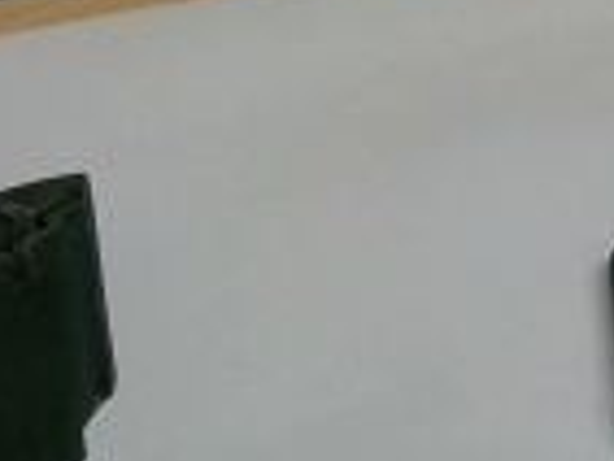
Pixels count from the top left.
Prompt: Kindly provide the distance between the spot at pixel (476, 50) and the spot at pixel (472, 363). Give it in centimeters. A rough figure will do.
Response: 18

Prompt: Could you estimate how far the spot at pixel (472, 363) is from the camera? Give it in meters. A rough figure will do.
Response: 0.24

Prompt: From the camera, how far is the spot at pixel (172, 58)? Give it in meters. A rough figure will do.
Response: 0.40

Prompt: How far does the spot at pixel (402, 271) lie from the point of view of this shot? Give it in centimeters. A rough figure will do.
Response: 27

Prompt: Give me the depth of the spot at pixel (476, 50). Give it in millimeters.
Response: 375

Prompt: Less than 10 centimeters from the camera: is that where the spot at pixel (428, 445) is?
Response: No.

